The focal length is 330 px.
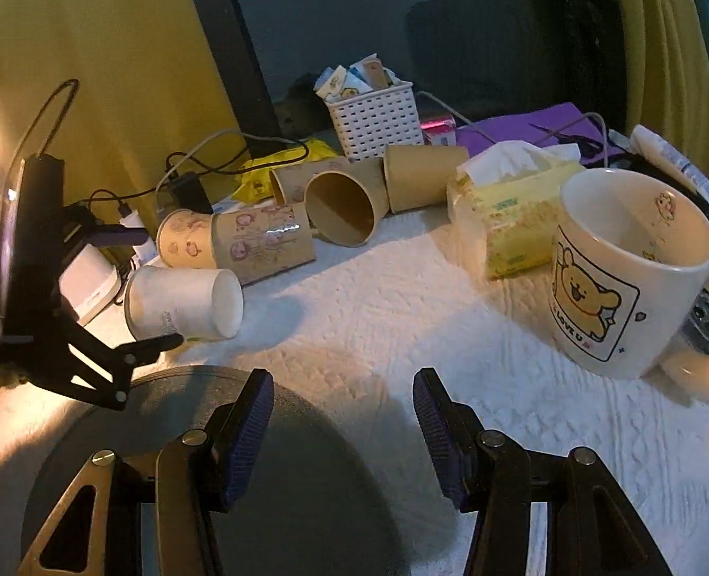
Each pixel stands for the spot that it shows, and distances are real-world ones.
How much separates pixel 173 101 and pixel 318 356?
35.2cm

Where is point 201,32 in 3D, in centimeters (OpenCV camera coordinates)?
(-17.7, -30.4, 26.5)

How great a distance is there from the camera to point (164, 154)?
0.34 meters

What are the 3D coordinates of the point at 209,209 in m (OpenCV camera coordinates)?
(-0.184, -0.101, 0.378)

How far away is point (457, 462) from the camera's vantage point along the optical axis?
70 millimetres

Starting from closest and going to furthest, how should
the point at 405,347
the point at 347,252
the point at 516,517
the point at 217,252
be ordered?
1. the point at 516,517
2. the point at 405,347
3. the point at 217,252
4. the point at 347,252

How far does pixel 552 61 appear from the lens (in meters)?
0.61

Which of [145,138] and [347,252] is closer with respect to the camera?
[347,252]

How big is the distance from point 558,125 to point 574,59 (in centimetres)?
53.7

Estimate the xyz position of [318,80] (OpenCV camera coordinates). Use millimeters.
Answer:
(-43, -266, 355)

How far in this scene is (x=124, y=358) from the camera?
17.1 cm

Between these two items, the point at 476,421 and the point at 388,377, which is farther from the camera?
the point at 388,377

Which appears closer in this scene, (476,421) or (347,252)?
(476,421)

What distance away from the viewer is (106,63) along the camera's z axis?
0.23 meters

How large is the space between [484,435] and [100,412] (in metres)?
0.29

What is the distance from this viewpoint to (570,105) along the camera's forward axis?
328mm

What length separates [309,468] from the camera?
5.79 inches

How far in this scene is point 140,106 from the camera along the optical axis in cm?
29.1

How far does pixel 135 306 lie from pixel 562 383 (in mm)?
290

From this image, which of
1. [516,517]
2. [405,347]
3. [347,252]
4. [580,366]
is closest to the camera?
[516,517]

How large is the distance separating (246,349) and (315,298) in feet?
0.22

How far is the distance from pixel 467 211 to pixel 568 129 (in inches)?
9.91

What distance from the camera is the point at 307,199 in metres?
0.28
